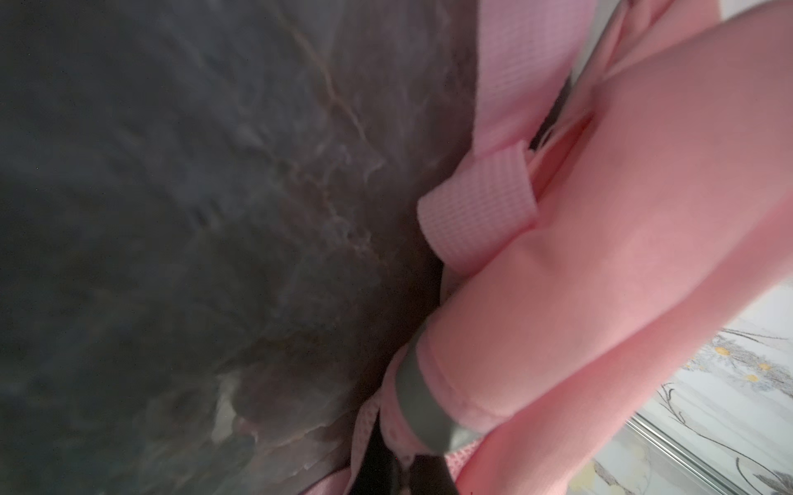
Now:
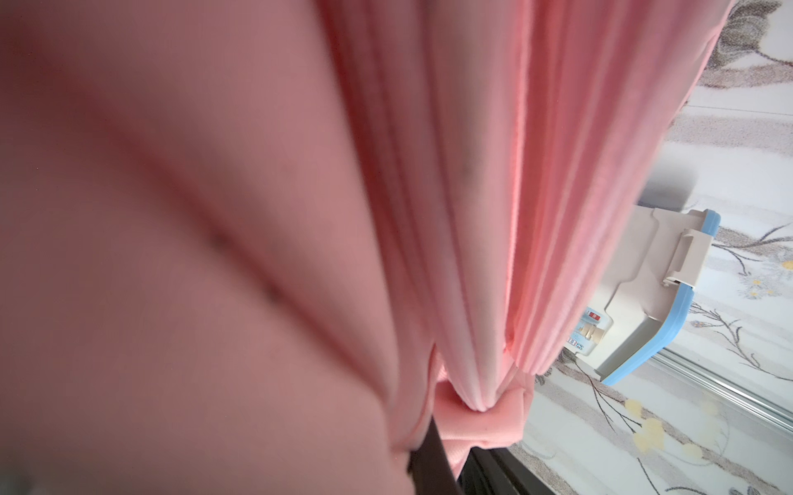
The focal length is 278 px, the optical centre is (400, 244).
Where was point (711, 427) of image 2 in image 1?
[636, 471]
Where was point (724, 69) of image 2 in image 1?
hidden
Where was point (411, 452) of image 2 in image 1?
moved
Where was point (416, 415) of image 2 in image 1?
moved
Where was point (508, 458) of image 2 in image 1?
out of view
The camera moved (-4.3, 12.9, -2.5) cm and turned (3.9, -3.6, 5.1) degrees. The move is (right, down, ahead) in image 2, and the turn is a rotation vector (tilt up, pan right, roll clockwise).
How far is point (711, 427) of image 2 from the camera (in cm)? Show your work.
In image 1: (636, 471)
Lens distortion: small, but non-square pixels can throw off triangulation
Depth by eye ≈ 66.9 cm
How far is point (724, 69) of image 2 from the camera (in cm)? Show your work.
In image 1: hidden, so can't triangulate
Depth by eye ≈ 38.4 cm
